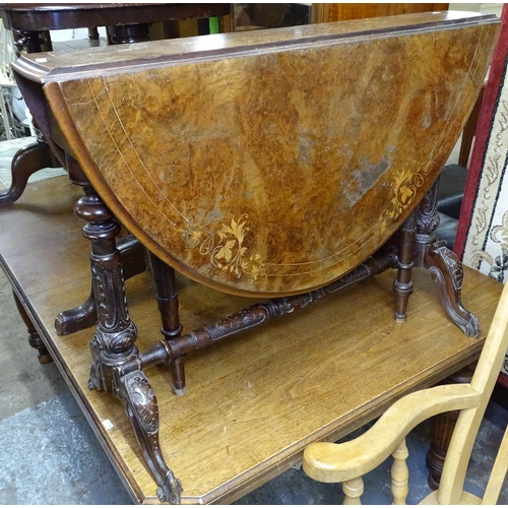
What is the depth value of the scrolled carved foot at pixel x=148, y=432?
1.61 m.
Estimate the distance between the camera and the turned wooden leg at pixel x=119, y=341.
1.66 m.
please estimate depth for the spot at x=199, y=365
1.92 m.
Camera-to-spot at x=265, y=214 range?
1.69 m.
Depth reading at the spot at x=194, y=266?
1.62 m.
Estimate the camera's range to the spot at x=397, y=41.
1.70 m.
